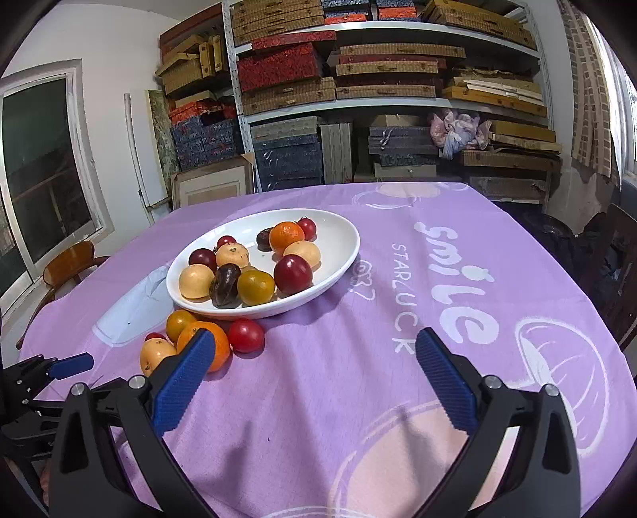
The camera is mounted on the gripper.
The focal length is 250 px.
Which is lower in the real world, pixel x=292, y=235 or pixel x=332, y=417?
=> Pixel x=332, y=417 is lower.
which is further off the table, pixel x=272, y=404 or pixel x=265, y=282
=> It's pixel x=265, y=282.
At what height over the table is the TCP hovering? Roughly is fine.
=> The drop is 74 mm.
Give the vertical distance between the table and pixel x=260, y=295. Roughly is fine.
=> Its height is 30 mm.
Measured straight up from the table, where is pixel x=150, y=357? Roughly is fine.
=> Its height is 35 mm.
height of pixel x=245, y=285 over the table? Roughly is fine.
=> It's 40 mm up.
